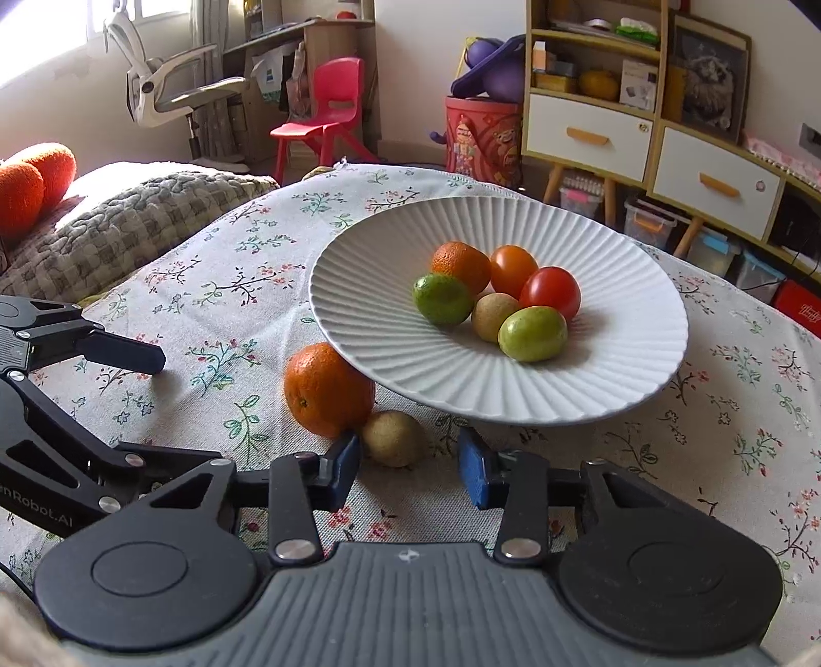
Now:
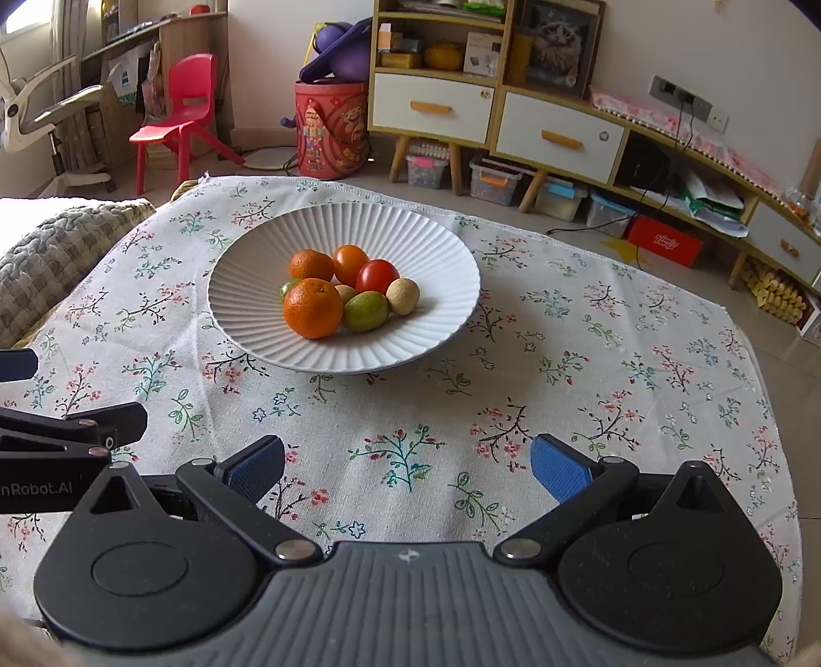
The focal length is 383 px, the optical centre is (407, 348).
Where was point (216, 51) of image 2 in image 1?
[363, 57]
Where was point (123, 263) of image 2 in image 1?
[227, 233]
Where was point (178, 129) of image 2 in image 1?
[322, 128]
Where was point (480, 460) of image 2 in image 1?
hidden
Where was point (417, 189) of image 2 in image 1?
hidden
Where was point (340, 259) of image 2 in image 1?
[500, 262]
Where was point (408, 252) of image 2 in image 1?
[587, 268]
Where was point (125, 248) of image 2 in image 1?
[234, 218]
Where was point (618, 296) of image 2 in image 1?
[803, 365]
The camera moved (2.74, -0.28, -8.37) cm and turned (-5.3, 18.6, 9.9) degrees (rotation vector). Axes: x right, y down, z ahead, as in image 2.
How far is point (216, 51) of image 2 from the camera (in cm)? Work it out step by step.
In image 1: (363, 57)
Lens distortion: too large to triangulate
Estimated depth ≈ 114.1 cm
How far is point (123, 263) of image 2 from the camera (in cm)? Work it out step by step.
In image 1: (227, 233)
Lens distortion: too large to triangulate
Estimated depth ≈ 32.3 cm
